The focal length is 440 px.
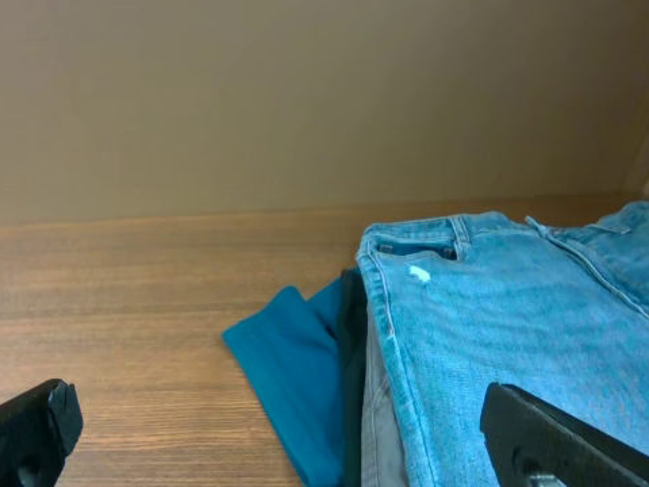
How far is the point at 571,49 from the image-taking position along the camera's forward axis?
1.869 ft

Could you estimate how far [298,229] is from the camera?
571 millimetres

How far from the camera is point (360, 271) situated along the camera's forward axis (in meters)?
0.42

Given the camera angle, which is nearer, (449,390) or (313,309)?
(449,390)

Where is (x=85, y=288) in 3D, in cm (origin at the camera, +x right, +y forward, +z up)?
(-25.5, 44.5, -4.8)

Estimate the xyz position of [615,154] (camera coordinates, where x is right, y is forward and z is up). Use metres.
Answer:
(0.408, 0.656, 0.125)

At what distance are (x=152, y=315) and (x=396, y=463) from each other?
0.27m

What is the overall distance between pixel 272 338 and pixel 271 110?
313 millimetres

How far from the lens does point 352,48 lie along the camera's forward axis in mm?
530

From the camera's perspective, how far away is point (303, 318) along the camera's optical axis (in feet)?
1.21

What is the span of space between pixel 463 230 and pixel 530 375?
202 mm

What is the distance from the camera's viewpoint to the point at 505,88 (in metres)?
0.58

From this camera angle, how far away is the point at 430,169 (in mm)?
627

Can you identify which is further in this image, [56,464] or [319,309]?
[319,309]

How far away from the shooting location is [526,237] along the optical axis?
1.503 feet

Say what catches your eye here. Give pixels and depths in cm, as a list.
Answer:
- jeans (529,353): 31.7 cm

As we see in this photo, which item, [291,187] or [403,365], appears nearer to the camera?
[403,365]

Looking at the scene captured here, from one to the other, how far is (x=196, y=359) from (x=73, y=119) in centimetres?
37.1
